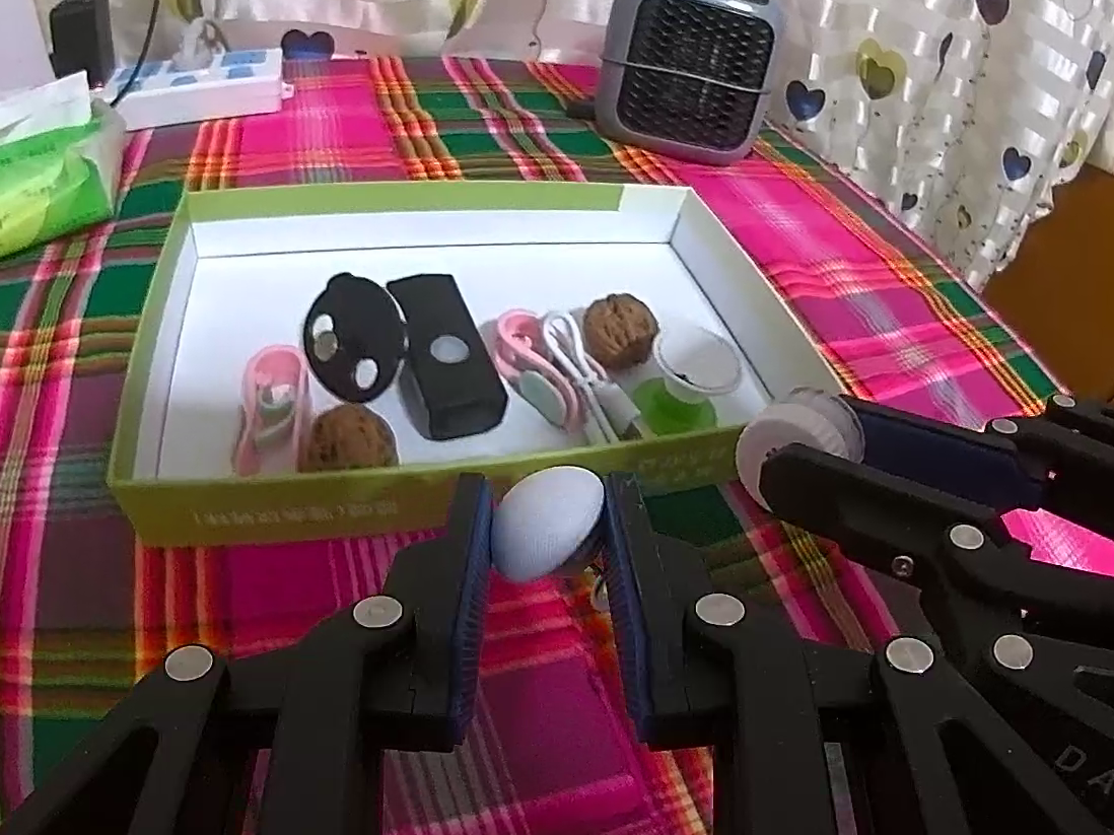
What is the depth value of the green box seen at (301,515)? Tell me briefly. The camera is 0.16 m from the green box seen at (301,515).
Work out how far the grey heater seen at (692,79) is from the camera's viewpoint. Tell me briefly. Somewhere near 0.38 m.
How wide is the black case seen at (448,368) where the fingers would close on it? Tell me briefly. The black case seen at (448,368): about 0.03 m.
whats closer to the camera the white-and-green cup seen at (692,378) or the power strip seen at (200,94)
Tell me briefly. Looks like the white-and-green cup.
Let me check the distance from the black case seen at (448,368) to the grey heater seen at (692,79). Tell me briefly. 0.28 m
